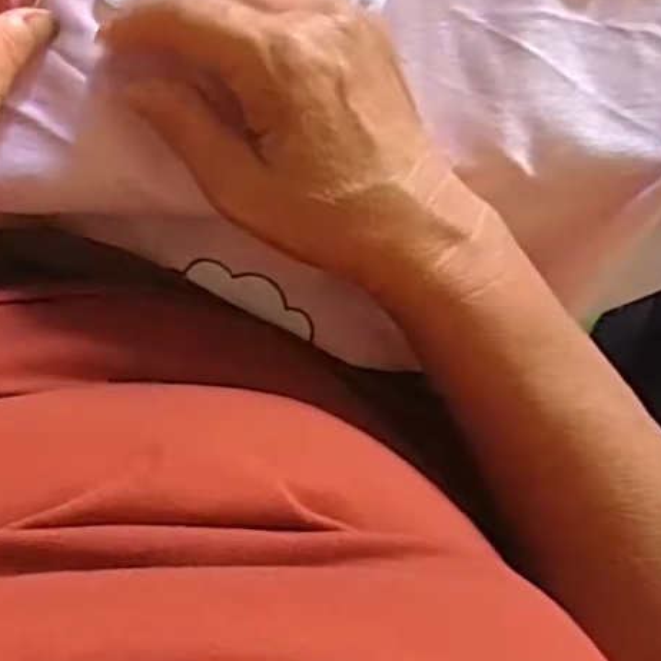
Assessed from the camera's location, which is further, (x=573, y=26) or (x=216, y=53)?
(x=573, y=26)

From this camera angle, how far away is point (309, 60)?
0.258m

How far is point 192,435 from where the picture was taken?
0.250m

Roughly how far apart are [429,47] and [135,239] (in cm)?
15.0

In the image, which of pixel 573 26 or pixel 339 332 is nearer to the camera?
pixel 573 26

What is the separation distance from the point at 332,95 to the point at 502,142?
0.089 metres

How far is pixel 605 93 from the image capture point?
1.072 feet

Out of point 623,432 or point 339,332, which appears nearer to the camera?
point 623,432

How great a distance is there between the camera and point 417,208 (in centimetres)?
28.0

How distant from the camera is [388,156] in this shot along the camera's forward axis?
0.908 feet

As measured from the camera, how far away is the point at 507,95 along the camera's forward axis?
0.324 m

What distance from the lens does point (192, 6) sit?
261mm

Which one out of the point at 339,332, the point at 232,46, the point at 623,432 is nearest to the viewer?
the point at 232,46

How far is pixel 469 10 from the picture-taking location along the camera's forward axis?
0.326 meters

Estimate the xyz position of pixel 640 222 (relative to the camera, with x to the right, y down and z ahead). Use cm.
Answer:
(11.4, -4.2, 33.8)

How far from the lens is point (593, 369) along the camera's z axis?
311 millimetres

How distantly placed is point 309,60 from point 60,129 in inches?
4.68

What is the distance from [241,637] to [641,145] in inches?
9.01

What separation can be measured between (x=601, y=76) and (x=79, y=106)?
199 millimetres

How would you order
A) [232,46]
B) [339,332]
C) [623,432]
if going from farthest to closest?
[339,332] → [623,432] → [232,46]

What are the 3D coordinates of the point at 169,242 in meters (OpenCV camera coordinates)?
(-0.072, -0.039, 0.367)

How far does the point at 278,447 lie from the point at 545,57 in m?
0.179

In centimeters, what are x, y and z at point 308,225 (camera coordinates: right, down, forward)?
(-0.8, -3.5, 27.7)
